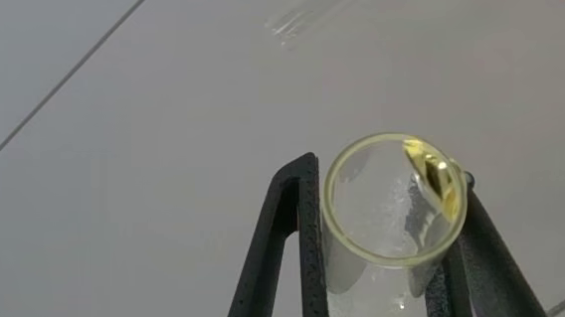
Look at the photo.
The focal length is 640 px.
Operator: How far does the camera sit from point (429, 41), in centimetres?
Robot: Approx. 46.0 centimetres
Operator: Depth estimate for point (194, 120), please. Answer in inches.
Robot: Approx. 20.5 inches
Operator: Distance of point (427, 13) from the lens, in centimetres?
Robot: Approx. 46.3 centimetres
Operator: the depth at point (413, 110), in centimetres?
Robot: Approx. 45.9 centimetres
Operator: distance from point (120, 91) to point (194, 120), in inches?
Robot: Approx. 2.9 inches
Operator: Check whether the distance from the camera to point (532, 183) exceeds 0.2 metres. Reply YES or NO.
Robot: YES
